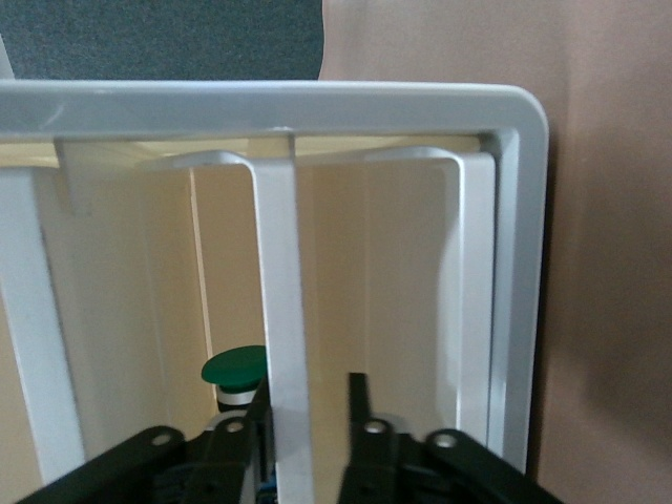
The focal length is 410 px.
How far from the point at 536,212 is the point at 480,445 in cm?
7.5

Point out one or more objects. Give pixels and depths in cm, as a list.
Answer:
- green-capped button (236,365): 19.0 cm

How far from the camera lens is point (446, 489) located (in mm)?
103

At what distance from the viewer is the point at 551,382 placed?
14.1 cm

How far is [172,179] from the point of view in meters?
0.246

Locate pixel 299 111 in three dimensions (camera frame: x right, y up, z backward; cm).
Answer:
(-1.0, 3.8, -10.7)

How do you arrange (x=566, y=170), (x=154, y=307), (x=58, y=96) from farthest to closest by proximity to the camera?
(x=154, y=307), (x=566, y=170), (x=58, y=96)

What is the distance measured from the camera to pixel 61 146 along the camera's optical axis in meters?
0.108

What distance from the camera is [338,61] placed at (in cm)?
40.6

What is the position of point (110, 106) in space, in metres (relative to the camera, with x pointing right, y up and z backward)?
(-0.055, 0.036, -0.096)

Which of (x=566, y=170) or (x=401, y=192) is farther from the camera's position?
(x=401, y=192)

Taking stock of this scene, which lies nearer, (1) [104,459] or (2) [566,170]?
(1) [104,459]

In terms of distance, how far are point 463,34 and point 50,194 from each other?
0.174 meters

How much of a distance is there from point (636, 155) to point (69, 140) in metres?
0.145

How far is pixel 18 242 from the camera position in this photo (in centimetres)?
10.3

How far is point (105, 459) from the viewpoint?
0.104 m

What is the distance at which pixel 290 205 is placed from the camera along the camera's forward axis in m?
0.116

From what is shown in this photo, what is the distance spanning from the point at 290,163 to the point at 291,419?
0.080m
